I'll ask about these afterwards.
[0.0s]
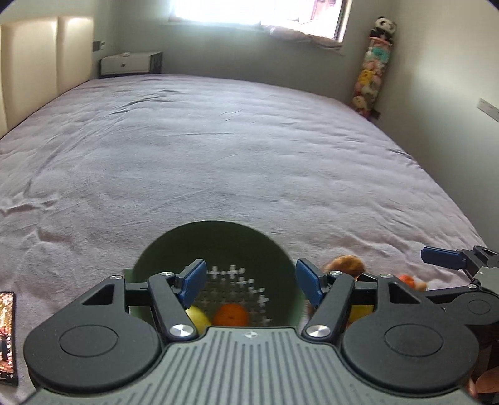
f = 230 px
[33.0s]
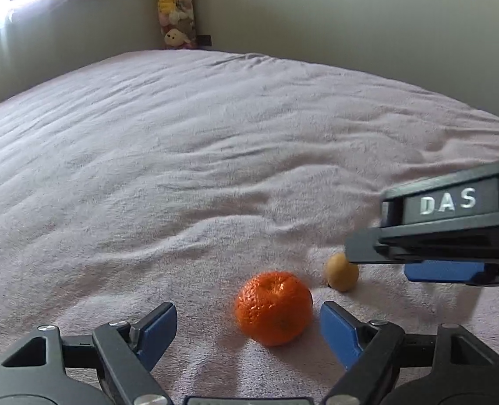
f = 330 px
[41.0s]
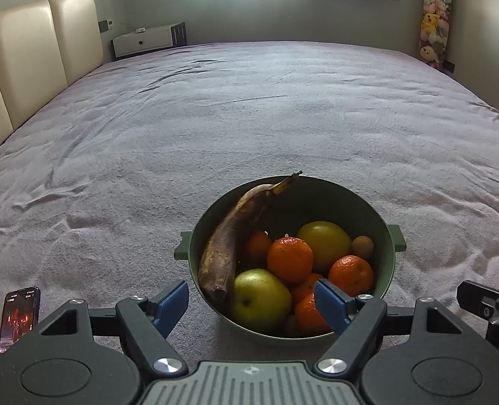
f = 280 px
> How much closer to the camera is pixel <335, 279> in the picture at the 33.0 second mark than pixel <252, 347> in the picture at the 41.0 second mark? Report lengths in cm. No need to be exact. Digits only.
3
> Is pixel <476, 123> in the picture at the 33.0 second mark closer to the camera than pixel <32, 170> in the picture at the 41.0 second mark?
yep
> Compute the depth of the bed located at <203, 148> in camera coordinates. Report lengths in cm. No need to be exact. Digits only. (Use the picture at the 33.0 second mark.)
41
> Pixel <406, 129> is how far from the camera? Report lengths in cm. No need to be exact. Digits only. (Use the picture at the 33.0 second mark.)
44
